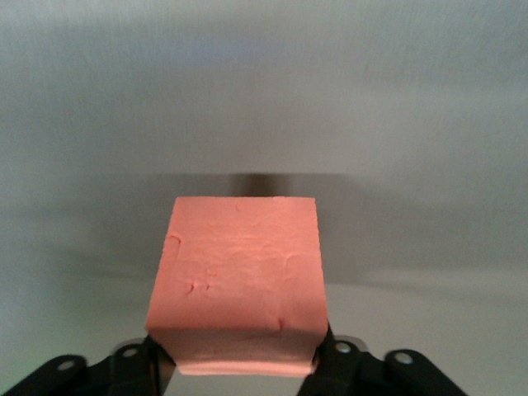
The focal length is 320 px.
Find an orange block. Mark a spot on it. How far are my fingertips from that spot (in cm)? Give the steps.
Where the fingertips would meet: at (245, 315), depth ≈ 16.4 cm
Orange block: at (239, 301), depth ≈ 11.6 cm
Forward = object depth - fingertip depth = 11.6 - 16.4 = -4.8 cm
Right of the fingertips ≈ 0.1 cm
Down from the fingertips ≈ -2.3 cm
Distance = sqrt(forward^2 + right^2 + down^2) = sqrt((-4.8)^2 + 0.1^2 + (-2.3)^2) = 5.3 cm
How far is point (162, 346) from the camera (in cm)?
12.0
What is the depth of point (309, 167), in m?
0.175
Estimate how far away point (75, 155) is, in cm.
18.2
